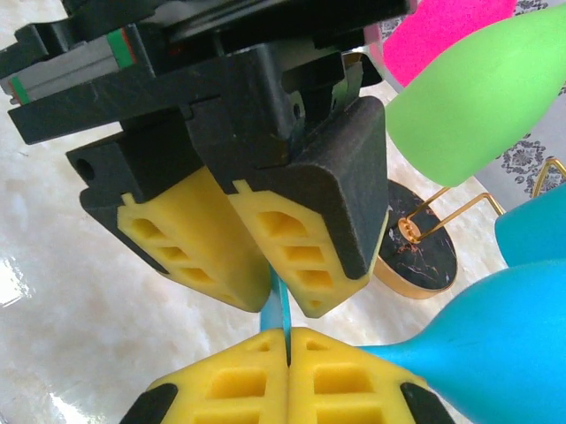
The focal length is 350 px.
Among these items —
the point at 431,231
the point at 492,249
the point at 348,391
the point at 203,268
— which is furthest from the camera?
the point at 492,249

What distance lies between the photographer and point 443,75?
21.3 centimetres

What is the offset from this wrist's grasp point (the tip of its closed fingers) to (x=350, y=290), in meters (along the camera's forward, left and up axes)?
(0.000, -0.017, 0.015)

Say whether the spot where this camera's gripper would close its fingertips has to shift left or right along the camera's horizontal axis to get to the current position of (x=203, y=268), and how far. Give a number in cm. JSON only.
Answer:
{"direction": "left", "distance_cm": 2.5}

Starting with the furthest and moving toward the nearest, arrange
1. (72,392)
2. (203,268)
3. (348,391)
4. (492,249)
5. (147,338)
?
1. (492,249)
2. (147,338)
3. (72,392)
4. (203,268)
5. (348,391)

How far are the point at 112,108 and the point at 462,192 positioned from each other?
61.6 centimetres

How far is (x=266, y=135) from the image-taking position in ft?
0.199

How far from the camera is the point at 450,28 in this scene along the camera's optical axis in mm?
278

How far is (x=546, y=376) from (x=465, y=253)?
41.6 cm

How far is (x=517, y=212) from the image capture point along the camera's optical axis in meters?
0.242

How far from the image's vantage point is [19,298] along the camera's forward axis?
0.210 meters

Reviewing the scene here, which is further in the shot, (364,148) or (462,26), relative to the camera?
(462,26)

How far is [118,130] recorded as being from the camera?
0.314 m

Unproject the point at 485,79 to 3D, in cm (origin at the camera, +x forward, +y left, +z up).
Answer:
(19.7, -11.5, 7.8)

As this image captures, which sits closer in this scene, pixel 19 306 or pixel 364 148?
pixel 364 148

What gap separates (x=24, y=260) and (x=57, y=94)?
19.9 centimetres

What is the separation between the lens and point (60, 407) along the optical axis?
192 mm

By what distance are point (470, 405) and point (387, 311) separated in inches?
9.35

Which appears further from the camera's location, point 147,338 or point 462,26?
point 462,26

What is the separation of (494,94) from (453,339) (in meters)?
0.149

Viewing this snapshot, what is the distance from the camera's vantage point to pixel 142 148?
0.282 ft

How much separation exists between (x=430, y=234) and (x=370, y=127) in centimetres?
38.0

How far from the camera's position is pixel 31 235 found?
23.2 cm

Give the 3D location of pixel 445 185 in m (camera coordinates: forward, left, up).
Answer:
(0.243, -0.113, 0.022)

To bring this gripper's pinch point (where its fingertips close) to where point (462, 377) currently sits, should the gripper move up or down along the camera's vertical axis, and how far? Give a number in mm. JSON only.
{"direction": "down", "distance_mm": 20}

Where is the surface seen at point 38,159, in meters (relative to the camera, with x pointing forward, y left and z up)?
(0.262, 0.186, 0.043)

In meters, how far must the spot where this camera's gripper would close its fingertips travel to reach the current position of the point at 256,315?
0.193
